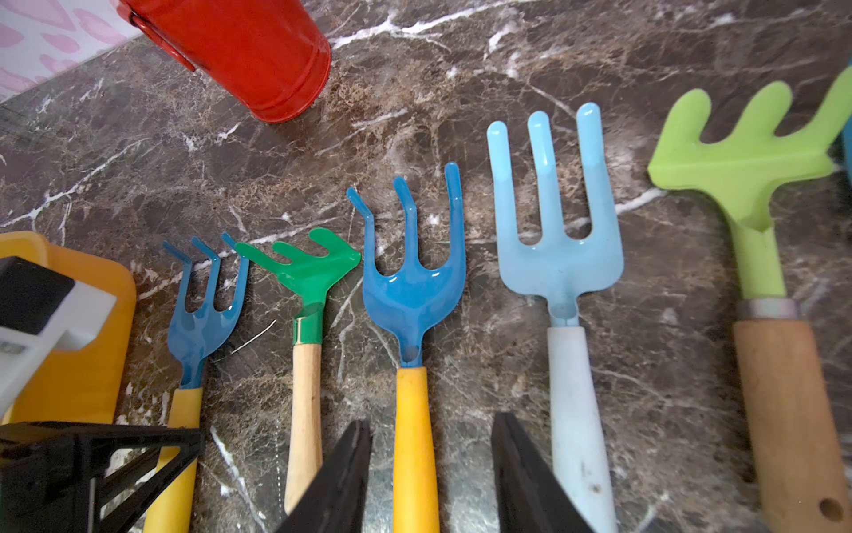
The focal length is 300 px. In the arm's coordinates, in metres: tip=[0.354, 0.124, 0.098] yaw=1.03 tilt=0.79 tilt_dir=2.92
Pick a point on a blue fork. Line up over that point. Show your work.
Blue fork: pixel (412, 298)
Where the gripper would land: (477, 403)
Offset right in the image ≈ -0.035 m
Offset up in the image ≈ 0.057 m
Image right, in the arm's axes = (cos(yaw), sin(yaw)) = (cos(1.03), sin(1.03)) = (0.515, 0.857)
Image up, in the arm's axes = (-sin(yaw), cos(yaw)) = (-0.857, 0.515)
Move = offset right · image right + offset up · image up = -0.035 · (0.515, 0.857) + 0.057 · (-0.857, 0.515) = (-0.067, -0.001) m
New position = tip + move = (0.354, 0.124) + (-0.067, -0.001) = (0.287, 0.123) m
Distance to move = √((-0.067)² + (-0.001)²) = 0.067 m
Already lined up (within 0.02 m)? 0.067 ≥ 0.02, so no
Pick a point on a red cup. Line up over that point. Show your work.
Red cup: pixel (255, 43)
Where the gripper would land: (477, 403)
Offset right in the image ≈ -0.135 m
Offset up in the image ≈ 0.221 m
Image right, in the arm's axes = (cos(yaw), sin(yaw)) = (cos(1.03), sin(1.03)) = (0.515, 0.857)
Image up, in the arm's axes = (-sin(yaw), cos(yaw)) = (-0.857, 0.515)
Move = offset right · image right + offset up · image up = -0.135 · (0.515, 0.857) + 0.221 · (-0.857, 0.515) = (-0.259, -0.002) m
New position = tip + move = (0.354, 0.124) + (-0.259, -0.002) = (0.095, 0.122) m
Distance to move = √((-0.259)² + (-0.002)²) = 0.259 m
Already lined up (within 0.02 m)? 0.259 ≥ 0.02, so no
